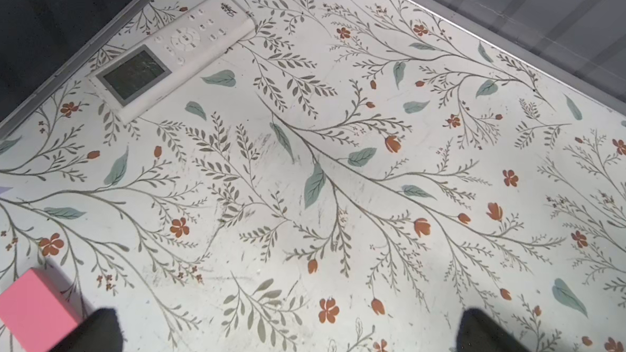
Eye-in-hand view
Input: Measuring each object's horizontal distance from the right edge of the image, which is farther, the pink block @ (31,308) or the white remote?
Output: the pink block
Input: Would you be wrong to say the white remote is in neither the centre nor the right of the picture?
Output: no
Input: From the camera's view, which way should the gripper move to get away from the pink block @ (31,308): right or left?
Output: right
